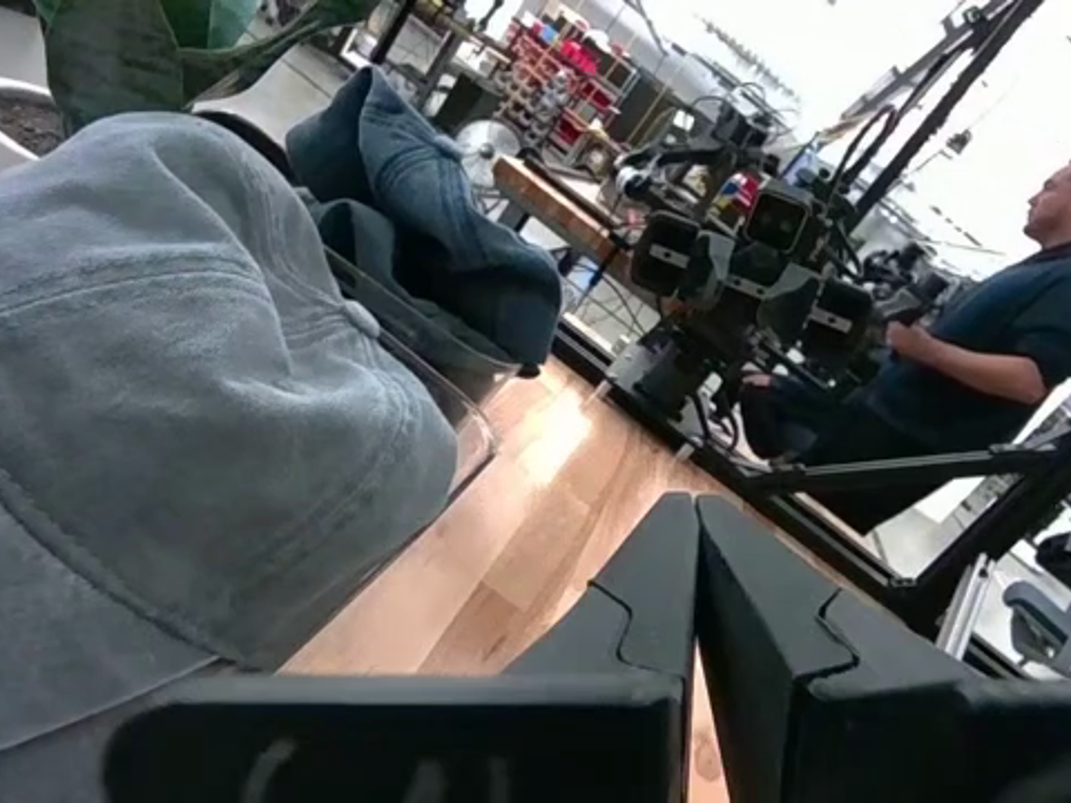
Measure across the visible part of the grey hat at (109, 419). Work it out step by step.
Actual size ≈ 14.4 cm
Endpoints: (15, 172), (204, 665)
Apparent size = √((204 - 15)² + (665 - 172)²) = 528 px
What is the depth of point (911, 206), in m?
3.98
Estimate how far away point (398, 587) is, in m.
0.34
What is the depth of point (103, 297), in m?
0.18
